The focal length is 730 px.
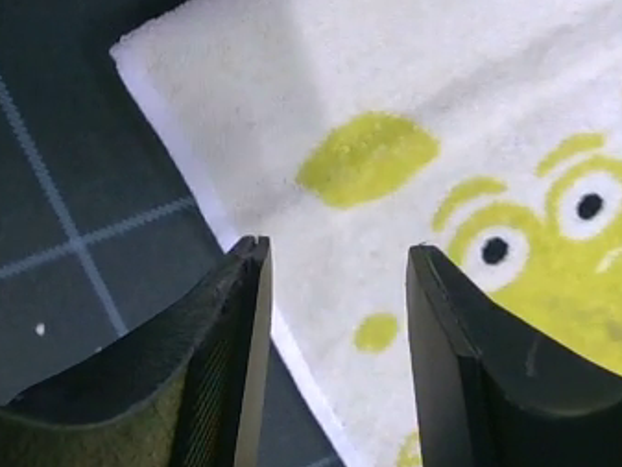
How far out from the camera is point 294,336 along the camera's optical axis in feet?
0.724

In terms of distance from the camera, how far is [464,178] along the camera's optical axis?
0.214 m

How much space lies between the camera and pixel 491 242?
226 millimetres

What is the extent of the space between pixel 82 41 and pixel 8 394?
0.104 meters

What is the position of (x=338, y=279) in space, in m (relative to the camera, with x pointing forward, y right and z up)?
(0.216, 0.008, -0.013)

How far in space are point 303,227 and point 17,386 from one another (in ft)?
0.308

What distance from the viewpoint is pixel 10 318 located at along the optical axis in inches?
8.14

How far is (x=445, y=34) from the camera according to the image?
196 millimetres

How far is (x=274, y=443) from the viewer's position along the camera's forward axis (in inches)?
9.77

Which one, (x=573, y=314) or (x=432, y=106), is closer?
(x=432, y=106)

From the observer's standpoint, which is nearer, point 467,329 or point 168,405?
point 168,405

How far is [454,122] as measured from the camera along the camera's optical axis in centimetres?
20.6

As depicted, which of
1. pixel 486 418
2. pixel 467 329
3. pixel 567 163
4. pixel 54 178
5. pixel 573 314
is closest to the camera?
pixel 486 418

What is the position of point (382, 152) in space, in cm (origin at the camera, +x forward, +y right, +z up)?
(20.3, 2.0, 2.3)

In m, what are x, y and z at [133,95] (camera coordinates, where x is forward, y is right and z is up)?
(0.172, -0.042, 0.033)

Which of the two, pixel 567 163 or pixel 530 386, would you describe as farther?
pixel 567 163

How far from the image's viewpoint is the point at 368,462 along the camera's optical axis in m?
0.249

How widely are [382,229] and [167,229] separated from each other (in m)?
0.062

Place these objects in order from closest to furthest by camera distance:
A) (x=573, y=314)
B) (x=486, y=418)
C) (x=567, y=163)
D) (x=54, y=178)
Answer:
(x=486, y=418) < (x=54, y=178) < (x=567, y=163) < (x=573, y=314)

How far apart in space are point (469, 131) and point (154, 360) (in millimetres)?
145

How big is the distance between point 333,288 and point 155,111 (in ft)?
0.250

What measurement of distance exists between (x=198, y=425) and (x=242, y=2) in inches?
4.82

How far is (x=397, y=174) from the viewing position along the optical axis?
20.7 centimetres
